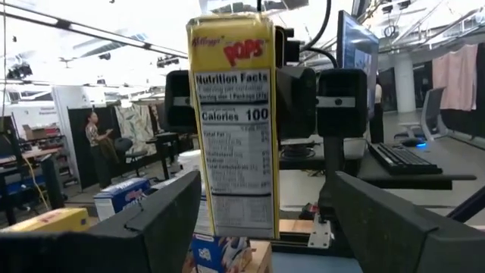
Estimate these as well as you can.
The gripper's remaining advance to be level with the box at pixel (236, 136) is 19 millimeters.
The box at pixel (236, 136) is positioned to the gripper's left.
